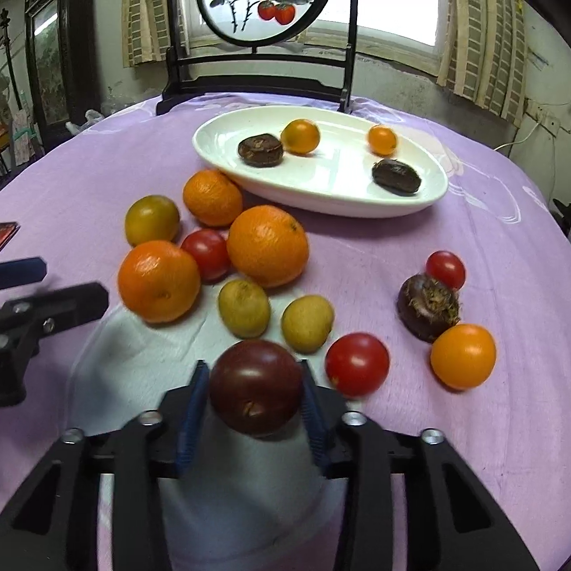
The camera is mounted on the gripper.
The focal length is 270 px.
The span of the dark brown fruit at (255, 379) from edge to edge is four centimetres.
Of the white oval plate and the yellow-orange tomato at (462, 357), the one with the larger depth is the white oval plate.
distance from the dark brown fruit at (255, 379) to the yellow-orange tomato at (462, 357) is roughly ten centimetres
